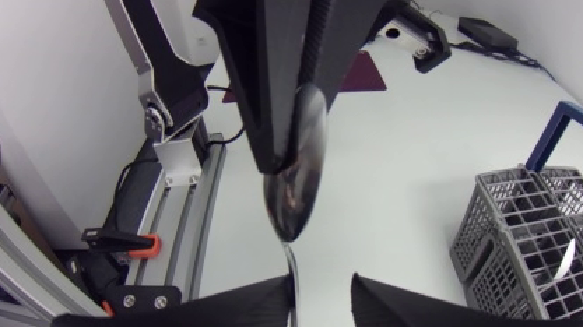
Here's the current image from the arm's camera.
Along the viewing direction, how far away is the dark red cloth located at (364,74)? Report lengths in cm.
69.3 cm.
